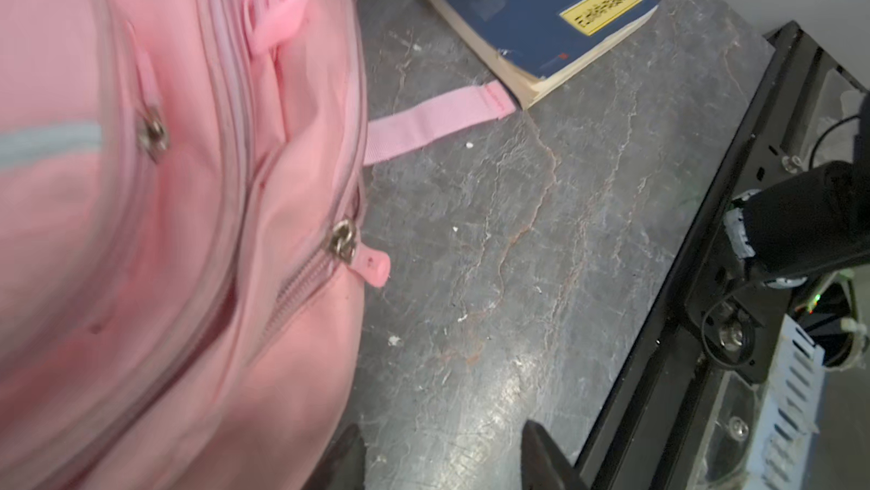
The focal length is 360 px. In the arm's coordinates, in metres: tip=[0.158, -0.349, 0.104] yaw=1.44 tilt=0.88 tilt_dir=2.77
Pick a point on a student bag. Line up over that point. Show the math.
Student bag: pixel (69, 237)
Going straight down, the gripper lands at: (389, 416)
Gap right in the image ~ -0.102 m
Gap up in the image ~ 0.049 m
Image right, in the arm's axes = (cos(yaw), sin(yaw)) = (cos(1.44), sin(1.44)) = (0.130, 0.991)
Image up, in the arm's axes = (-sin(yaw), cos(yaw)) = (-0.991, 0.130)
Move = gap right * image right + gap up * image up = -0.102 * (0.130, 0.991) + 0.049 * (-0.991, 0.130) = (-0.062, -0.095) m
New position = tip + move = (0.158, -0.349) + (-0.062, -0.095) = (0.096, -0.444) m
Length of the move = sqrt((-0.062)**2 + (-0.095)**2) = 0.113 m
Lined up already (within 0.02 m)? 0.113 >= 0.02, so no
